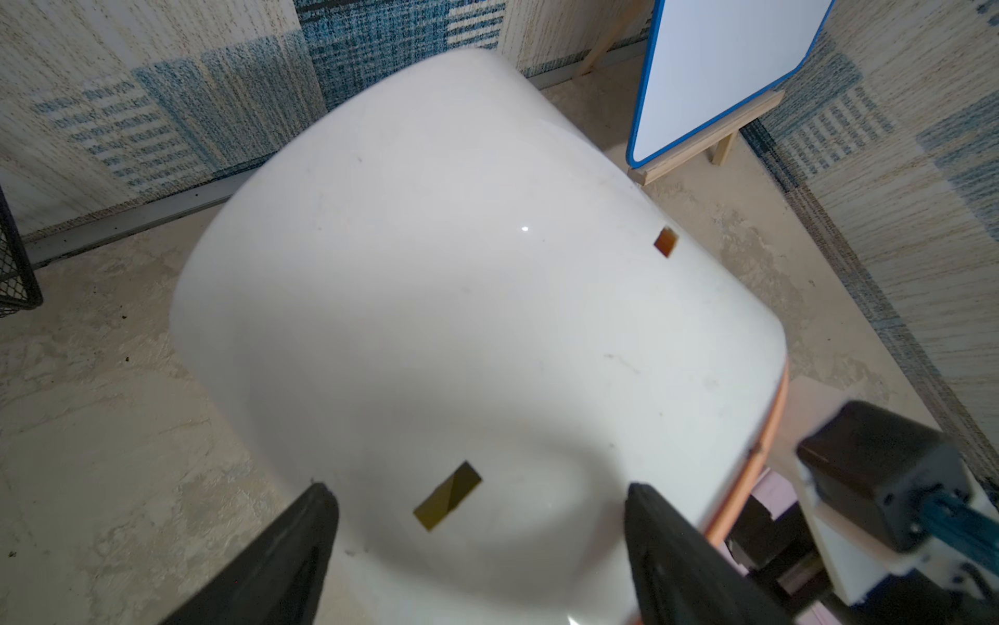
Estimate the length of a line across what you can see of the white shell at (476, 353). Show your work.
Actual span: about 15.5 cm
Edges: (294, 140), (623, 525)
Span in the image = sqrt((623 - 294)^2 + (525 - 140)^2) = 506 px
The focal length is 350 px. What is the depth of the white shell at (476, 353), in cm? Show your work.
Distance from the camera = focal length * actual span / span in the image = 350 * 15.5 / 506 = 10.7 cm
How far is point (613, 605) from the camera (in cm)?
9.3
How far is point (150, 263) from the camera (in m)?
0.318
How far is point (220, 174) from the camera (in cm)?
36.6
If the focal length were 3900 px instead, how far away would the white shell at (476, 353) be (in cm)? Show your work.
Distance from the camera = focal length * actual span / span in the image = 3900 * 15.5 / 506 = 119.5 cm
